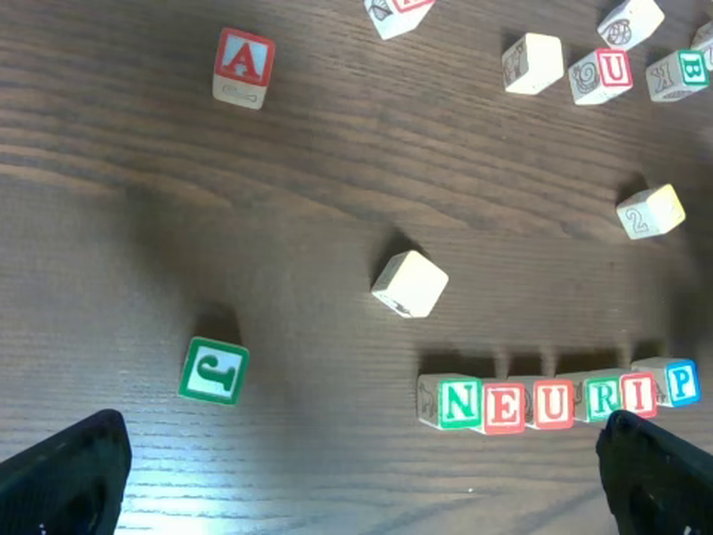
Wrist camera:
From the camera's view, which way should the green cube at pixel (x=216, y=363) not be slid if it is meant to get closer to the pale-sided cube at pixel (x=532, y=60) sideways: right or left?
left

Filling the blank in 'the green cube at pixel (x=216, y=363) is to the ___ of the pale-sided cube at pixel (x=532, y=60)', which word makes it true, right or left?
left

